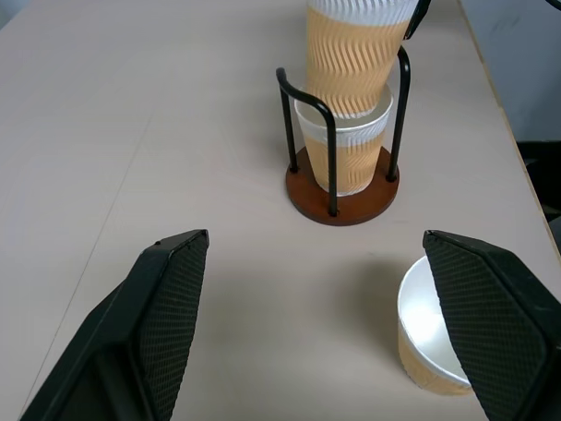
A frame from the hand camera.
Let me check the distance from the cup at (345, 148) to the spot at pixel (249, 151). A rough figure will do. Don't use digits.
Fourteen centimetres.

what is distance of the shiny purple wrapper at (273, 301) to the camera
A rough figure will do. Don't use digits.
No shiny purple wrapper visible.

